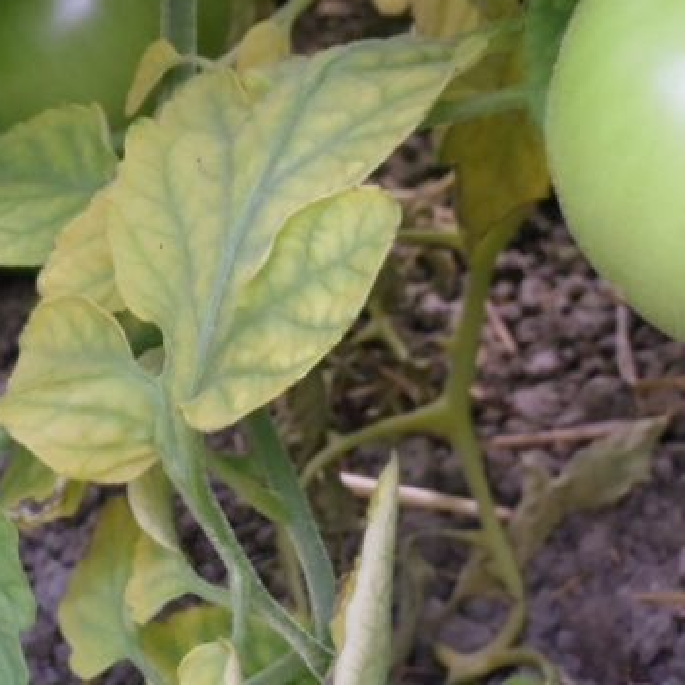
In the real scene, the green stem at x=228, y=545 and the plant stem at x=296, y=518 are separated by 5 cm, point to point.
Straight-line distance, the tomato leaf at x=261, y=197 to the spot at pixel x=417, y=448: 19 cm.
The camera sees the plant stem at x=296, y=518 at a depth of 41 cm.
